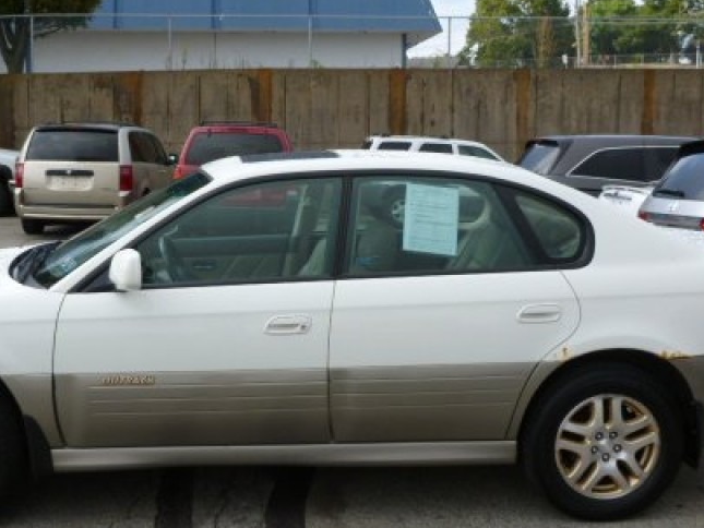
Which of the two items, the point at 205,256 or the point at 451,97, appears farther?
the point at 451,97

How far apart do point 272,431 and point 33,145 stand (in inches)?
433

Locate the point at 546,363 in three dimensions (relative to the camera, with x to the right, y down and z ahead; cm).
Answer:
(79, 41, 409)

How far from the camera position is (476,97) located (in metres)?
21.9

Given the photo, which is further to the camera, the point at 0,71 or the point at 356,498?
the point at 0,71

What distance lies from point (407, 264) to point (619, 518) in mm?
1392

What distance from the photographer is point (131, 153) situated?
46.1 feet

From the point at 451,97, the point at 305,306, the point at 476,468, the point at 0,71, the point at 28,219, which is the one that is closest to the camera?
the point at 305,306

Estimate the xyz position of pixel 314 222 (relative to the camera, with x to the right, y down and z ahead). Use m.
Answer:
(-0.16, -0.18, 4.17)

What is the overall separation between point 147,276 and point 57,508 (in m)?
1.12

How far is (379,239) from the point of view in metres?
4.16

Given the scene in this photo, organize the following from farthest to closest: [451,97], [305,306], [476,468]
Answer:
[451,97]
[476,468]
[305,306]

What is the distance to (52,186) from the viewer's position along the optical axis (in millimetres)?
13749

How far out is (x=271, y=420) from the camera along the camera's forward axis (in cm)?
399

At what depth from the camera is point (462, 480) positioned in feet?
15.5

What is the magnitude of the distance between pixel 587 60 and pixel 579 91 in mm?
1057

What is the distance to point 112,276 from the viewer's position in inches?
150

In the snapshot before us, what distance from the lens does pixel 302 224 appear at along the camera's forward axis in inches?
165

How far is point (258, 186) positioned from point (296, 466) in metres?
1.36

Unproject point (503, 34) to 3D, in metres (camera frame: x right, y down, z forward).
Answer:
(3.36, -5.12, 22.27)

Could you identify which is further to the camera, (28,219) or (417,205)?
(28,219)

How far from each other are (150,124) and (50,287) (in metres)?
18.4

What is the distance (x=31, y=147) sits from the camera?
545 inches
